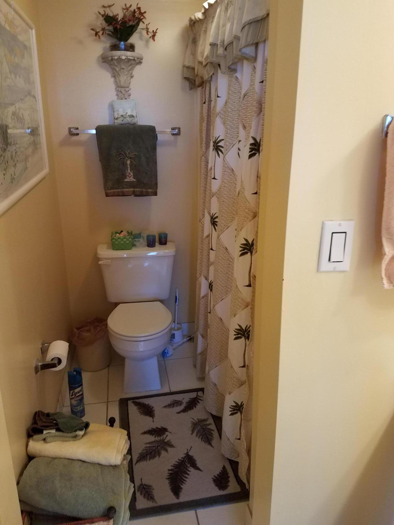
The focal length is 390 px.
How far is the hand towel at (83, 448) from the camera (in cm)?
130.4
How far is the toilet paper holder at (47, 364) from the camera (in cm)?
162.2
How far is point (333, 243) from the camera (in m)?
0.84
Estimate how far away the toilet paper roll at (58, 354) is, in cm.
158.6
